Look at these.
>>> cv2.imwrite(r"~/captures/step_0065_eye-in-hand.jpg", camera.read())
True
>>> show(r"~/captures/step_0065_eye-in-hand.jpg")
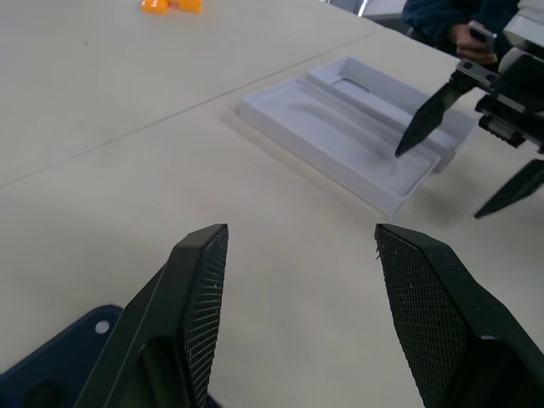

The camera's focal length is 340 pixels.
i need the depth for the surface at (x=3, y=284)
0.156 meters
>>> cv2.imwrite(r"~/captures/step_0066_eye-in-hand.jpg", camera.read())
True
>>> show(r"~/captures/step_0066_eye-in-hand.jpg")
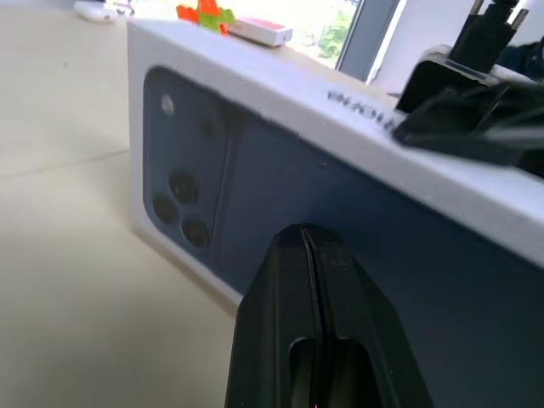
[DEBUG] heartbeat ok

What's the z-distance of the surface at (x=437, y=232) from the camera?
0.081 meters
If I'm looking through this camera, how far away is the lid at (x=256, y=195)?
0.108 meters
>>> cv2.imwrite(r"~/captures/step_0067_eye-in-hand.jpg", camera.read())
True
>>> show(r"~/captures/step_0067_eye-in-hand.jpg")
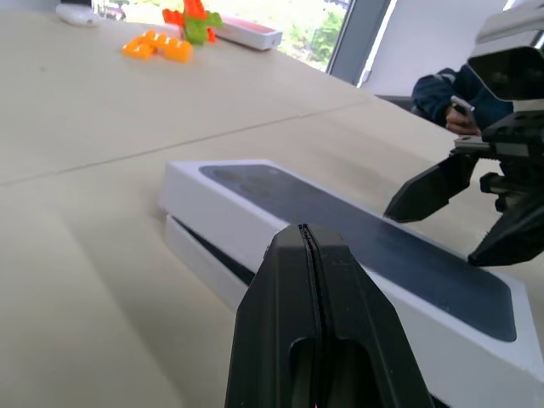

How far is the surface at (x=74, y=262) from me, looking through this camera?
0.141 meters
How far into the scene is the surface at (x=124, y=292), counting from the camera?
0.138 meters
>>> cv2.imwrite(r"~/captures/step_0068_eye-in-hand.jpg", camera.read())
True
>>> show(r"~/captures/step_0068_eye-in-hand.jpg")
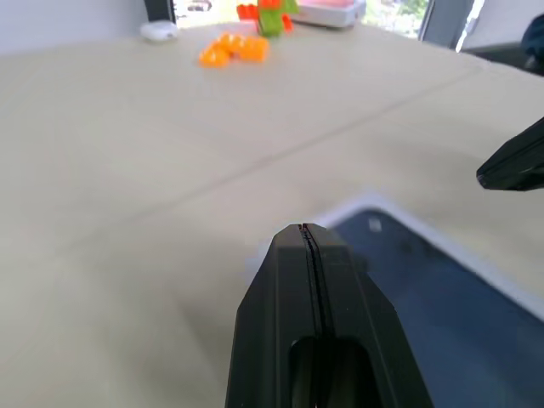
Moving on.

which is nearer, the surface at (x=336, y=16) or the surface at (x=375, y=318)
the surface at (x=375, y=318)
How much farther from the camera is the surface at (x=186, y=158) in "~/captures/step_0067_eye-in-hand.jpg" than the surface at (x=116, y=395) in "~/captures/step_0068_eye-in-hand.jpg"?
0.113 meters
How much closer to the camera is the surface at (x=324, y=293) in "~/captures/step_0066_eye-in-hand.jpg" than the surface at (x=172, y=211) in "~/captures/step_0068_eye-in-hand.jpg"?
0.137 meters
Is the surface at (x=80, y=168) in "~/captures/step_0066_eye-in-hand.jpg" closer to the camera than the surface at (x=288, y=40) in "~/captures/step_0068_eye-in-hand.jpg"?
yes
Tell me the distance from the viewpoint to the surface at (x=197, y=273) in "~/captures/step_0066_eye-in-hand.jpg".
0.150 meters
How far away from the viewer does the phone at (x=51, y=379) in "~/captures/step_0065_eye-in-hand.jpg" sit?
0.134 meters
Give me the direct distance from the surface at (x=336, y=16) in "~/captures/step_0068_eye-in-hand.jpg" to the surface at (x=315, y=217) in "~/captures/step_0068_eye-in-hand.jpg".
0.441 meters
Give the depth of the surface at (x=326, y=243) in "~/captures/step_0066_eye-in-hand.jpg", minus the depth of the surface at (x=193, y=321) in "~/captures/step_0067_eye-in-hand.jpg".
-0.057 meters
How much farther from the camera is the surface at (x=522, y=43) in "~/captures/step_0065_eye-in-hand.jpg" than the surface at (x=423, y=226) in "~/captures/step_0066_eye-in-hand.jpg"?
0.126 meters
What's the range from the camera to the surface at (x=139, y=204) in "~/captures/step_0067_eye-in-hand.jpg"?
0.183 meters
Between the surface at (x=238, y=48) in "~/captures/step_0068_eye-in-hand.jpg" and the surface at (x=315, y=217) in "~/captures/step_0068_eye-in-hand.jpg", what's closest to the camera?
the surface at (x=315, y=217) in "~/captures/step_0068_eye-in-hand.jpg"
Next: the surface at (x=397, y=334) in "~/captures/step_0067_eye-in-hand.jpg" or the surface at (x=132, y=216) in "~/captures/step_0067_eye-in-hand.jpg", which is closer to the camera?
the surface at (x=397, y=334) in "~/captures/step_0067_eye-in-hand.jpg"
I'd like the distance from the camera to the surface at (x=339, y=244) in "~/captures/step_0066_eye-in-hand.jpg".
0.079 meters
